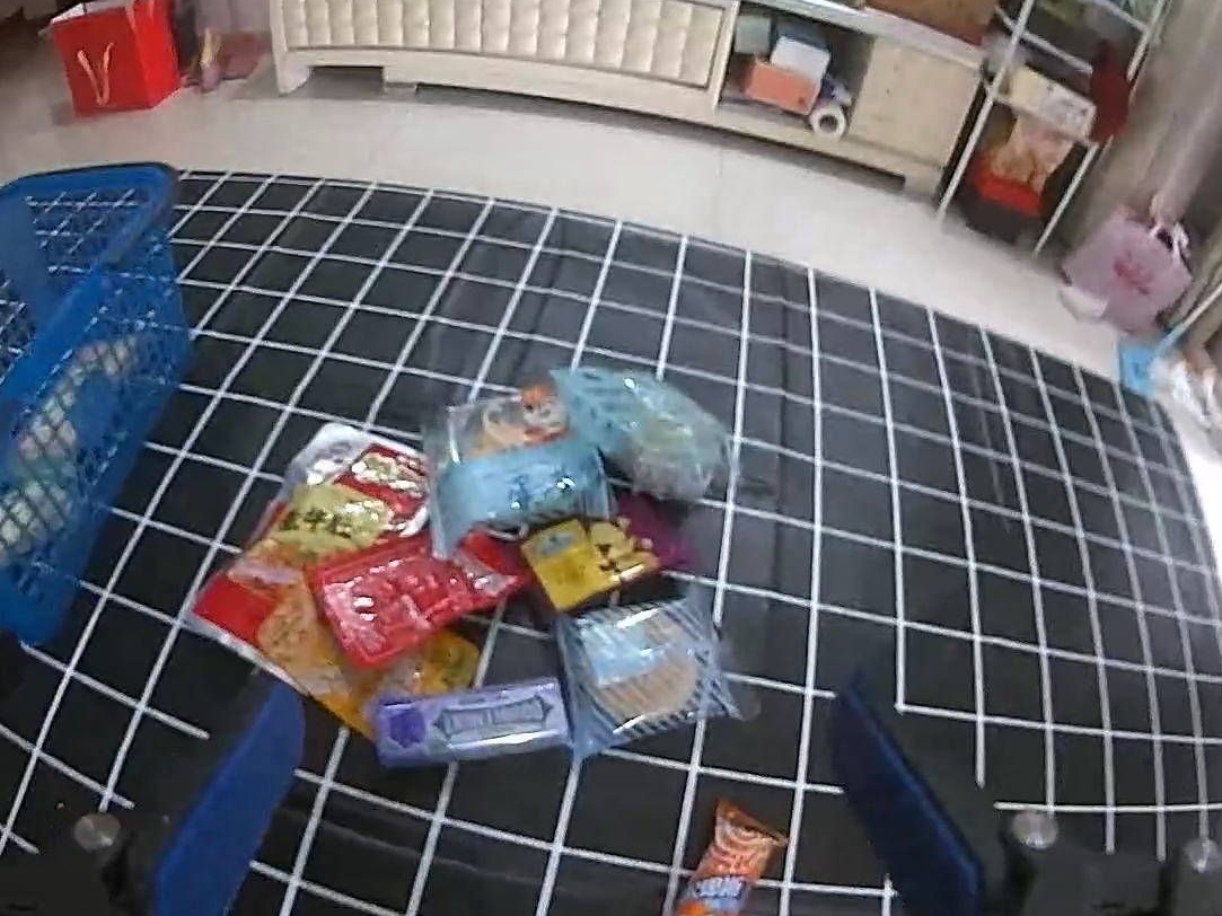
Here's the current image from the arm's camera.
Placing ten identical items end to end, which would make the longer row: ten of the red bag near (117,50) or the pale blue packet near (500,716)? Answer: The red bag
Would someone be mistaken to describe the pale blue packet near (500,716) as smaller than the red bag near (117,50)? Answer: No
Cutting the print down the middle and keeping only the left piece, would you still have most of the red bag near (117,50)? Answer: Yes
